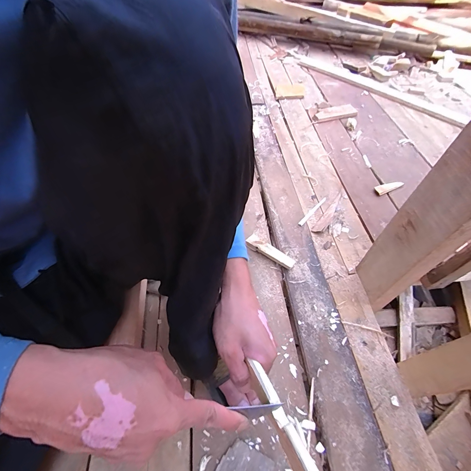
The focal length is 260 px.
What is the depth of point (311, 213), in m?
0.684
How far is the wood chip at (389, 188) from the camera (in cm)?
74.3
